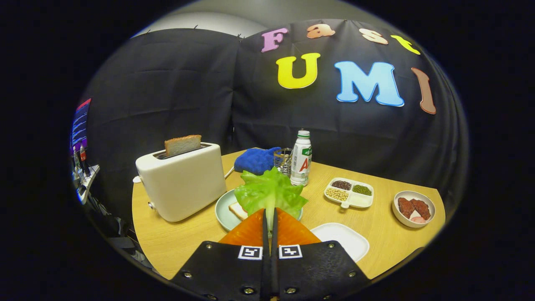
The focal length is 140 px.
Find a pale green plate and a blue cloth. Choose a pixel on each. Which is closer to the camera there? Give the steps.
Pale green plate: pixel (221, 211), depth ≈ 29.0 cm
Blue cloth: pixel (256, 160), depth ≈ 56.7 cm
Comparison: 29.0 < 56.7
Closer: pale green plate
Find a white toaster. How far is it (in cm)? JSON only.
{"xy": [182, 186], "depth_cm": 25.1}
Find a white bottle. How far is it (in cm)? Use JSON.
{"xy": [302, 158], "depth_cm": 43.0}
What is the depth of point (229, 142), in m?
1.26
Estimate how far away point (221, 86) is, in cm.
99.1
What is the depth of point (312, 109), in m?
0.71
